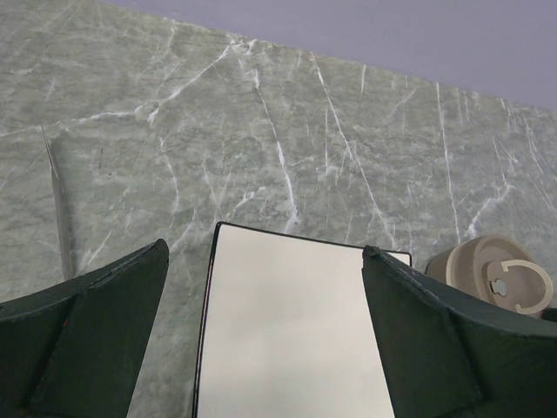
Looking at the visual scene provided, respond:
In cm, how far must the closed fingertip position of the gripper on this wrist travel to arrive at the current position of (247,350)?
16.4

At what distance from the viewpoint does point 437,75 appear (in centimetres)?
56.9

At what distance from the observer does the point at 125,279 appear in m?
0.11

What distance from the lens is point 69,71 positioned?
1.118 ft

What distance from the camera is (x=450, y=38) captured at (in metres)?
0.50

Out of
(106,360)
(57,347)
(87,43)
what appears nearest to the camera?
(57,347)

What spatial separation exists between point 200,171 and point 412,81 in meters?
0.40

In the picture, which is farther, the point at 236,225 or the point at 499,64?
the point at 499,64

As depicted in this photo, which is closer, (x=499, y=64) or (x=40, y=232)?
(x=40, y=232)

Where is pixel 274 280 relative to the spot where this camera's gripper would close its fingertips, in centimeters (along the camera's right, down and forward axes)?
(0.3, 4.6, 16.2)

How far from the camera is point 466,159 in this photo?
520 mm

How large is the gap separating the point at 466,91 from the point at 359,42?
0.804 ft

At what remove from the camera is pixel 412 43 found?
504 millimetres

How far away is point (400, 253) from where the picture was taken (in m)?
0.36

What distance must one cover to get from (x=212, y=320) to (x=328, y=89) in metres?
0.34

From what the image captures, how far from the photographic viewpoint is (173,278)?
29.7 centimetres

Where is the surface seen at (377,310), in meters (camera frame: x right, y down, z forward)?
(0.037, 0.037, 0.126)

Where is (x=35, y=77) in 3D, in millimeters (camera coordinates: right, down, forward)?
(-234, -129, 325)

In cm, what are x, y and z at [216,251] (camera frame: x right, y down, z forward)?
(-5.3, 3.5, 29.4)

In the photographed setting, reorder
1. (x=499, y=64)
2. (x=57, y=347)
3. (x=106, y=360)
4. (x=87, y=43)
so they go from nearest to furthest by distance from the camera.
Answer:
(x=57, y=347), (x=106, y=360), (x=87, y=43), (x=499, y=64)

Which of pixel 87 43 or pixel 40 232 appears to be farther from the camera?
pixel 87 43

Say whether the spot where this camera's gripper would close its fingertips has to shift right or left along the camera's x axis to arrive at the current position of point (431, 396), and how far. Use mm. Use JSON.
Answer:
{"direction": "right", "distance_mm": 44}

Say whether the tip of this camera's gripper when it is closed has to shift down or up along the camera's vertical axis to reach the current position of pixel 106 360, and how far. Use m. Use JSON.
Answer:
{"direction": "down", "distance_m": 0.026}

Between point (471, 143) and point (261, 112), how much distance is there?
355mm

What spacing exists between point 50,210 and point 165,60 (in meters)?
0.21

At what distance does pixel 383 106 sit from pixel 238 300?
0.36 meters

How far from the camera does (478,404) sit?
0.07 meters
